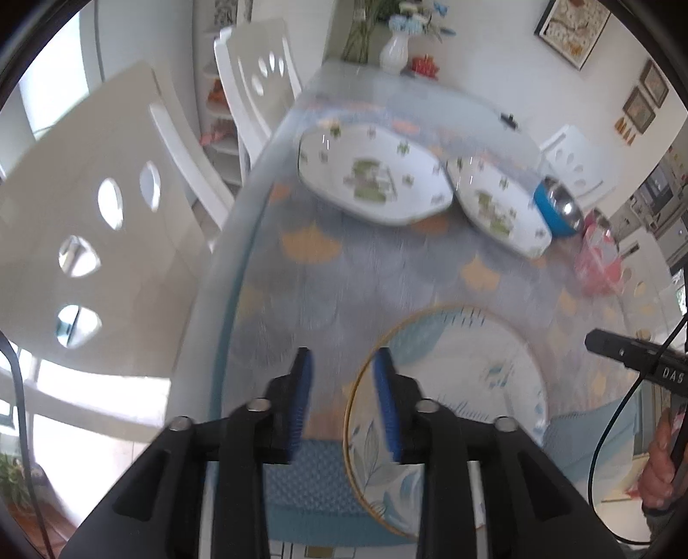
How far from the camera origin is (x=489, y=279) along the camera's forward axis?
27.9cm

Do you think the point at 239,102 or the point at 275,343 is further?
the point at 239,102

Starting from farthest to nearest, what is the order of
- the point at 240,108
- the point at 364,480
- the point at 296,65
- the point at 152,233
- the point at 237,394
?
the point at 296,65 → the point at 240,108 → the point at 152,233 → the point at 237,394 → the point at 364,480

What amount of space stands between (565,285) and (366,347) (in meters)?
0.355

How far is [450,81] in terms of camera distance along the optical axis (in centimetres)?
74.4

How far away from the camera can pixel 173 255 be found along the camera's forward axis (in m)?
0.276

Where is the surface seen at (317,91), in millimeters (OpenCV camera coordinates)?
(-56, -406, 466)

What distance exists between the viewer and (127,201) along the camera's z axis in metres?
0.198

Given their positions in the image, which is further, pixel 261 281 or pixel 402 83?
pixel 402 83

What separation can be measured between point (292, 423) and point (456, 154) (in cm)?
50.1

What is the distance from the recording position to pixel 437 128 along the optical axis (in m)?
0.475

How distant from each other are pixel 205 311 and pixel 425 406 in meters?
0.193

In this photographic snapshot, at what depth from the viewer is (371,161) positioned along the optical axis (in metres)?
0.337

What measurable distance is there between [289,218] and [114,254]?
0.626ft

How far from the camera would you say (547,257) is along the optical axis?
33.6cm

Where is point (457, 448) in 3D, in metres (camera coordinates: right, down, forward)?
(0.029, 0.043, 0.053)

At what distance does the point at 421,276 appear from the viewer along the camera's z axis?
0.259 meters

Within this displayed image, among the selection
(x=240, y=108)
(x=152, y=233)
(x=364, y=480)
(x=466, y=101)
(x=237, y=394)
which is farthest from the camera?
(x=466, y=101)

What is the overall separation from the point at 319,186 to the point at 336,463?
0.817 feet

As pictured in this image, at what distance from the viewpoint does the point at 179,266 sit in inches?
11.29

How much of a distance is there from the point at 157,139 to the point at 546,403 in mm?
490

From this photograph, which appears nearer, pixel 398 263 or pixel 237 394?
pixel 237 394

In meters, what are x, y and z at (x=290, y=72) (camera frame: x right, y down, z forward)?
(-0.141, -0.561, 0.547)
